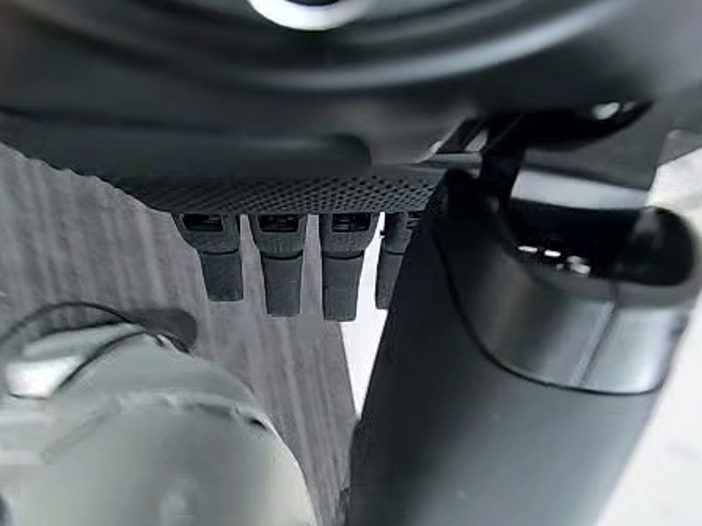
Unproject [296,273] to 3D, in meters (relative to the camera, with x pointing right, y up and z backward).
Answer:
(-0.020, -0.004, -0.170)

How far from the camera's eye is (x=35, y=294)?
497 millimetres

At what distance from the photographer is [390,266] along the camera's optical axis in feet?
0.521

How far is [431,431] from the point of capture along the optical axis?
0.213 feet

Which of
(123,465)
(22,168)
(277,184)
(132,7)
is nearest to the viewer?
(132,7)

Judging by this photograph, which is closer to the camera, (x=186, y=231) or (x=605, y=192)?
(x=605, y=192)

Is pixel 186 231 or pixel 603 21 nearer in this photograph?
pixel 603 21

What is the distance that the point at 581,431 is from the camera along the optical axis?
6.1 centimetres

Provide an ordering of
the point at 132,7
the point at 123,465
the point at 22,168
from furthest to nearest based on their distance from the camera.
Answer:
the point at 22,168, the point at 123,465, the point at 132,7

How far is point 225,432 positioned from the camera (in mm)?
140

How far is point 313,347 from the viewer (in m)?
0.678

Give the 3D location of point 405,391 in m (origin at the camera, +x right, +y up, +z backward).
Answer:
(0.008, -0.018, -0.067)

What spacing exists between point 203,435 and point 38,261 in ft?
1.555

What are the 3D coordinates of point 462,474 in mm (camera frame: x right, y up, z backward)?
(16, -30, -66)

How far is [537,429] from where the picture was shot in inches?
2.39

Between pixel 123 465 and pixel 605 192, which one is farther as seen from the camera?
pixel 123 465

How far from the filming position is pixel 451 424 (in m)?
0.063

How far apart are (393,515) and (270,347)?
0.584 meters

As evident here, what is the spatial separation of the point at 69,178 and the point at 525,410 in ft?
1.932

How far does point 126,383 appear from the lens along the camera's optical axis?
6.63 inches

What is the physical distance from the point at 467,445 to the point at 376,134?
4.2 cm

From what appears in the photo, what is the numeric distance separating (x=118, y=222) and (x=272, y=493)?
508 mm

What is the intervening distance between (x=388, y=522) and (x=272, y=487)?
0.201 feet
